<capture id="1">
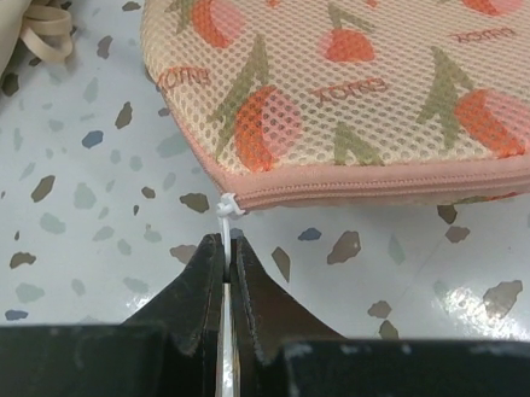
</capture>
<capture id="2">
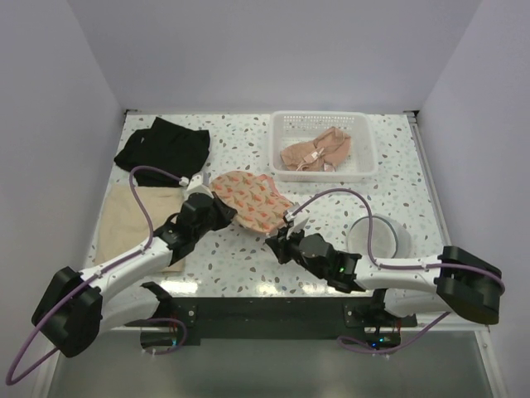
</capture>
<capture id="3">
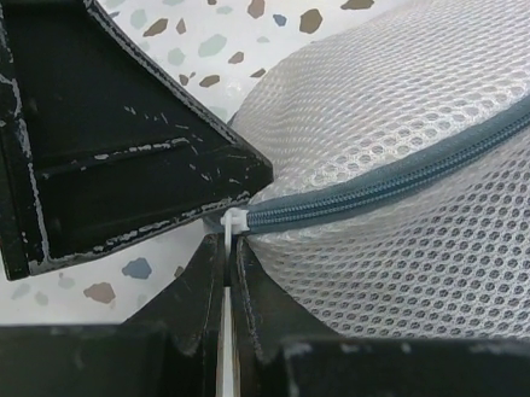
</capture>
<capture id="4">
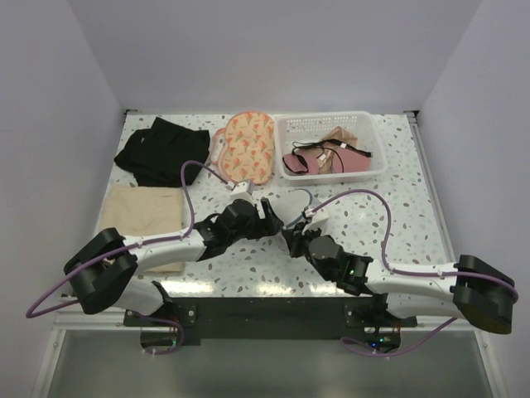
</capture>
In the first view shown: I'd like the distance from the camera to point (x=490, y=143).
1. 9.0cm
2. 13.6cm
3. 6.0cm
2. 13.6cm
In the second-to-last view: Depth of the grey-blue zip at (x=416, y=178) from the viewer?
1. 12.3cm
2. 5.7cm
1. 12.3cm
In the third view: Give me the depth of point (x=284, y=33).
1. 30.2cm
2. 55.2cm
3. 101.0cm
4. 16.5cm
1. 30.2cm
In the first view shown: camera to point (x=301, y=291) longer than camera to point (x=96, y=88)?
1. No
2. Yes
1. No
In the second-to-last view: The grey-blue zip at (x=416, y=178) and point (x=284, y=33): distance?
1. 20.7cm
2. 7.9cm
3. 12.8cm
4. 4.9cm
1. 20.7cm
